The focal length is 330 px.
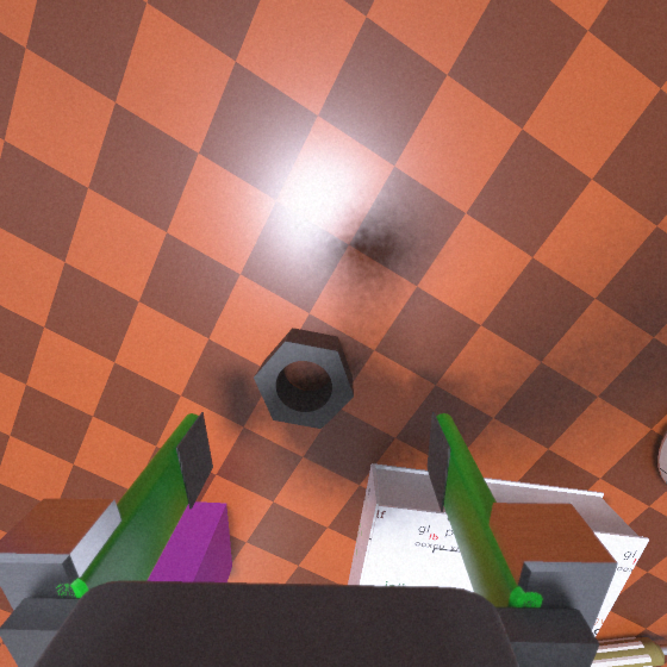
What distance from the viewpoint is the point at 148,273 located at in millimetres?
149

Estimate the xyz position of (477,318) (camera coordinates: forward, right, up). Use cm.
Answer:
(15.1, 6.7, 0.7)

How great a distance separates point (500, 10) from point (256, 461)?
222 millimetres

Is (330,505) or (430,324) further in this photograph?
(330,505)

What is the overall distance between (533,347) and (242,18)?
0.181m

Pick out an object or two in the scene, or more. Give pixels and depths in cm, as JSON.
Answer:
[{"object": "nut", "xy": [298, 399], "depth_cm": 15.5}, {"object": "screwdriver", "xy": [629, 653], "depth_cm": 20.3}]

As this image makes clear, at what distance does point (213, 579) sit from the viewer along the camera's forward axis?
17.2 centimetres

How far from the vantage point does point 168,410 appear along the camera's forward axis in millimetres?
171

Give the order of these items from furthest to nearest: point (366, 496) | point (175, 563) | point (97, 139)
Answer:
1. point (366, 496)
2. point (175, 563)
3. point (97, 139)

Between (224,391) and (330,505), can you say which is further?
(330,505)

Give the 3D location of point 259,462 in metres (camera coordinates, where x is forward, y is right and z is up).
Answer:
(0.179, -0.041, -0.071)

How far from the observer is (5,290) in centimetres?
15.3

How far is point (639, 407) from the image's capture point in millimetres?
163

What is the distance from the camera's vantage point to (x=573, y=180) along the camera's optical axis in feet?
0.436

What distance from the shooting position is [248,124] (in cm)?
13.0

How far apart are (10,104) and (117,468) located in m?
0.176

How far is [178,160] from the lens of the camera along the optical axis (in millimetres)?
135

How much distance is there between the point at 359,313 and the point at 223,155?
8.8cm
